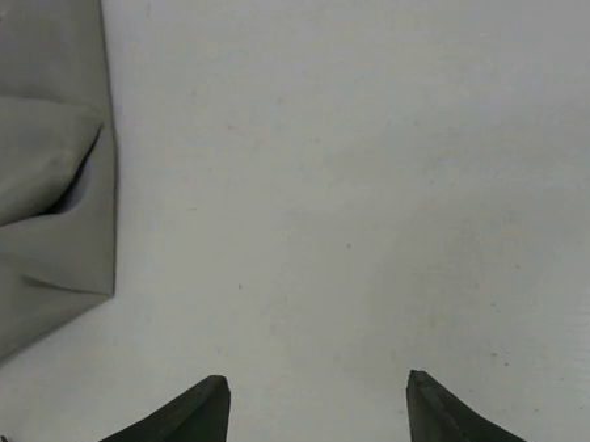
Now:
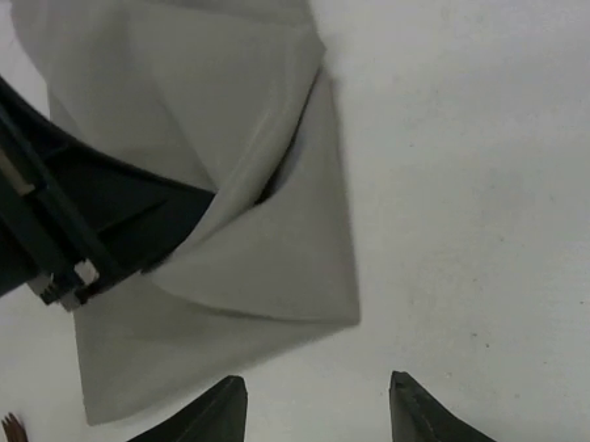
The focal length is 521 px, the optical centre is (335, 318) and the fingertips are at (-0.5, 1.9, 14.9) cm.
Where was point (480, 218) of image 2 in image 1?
[482, 247]
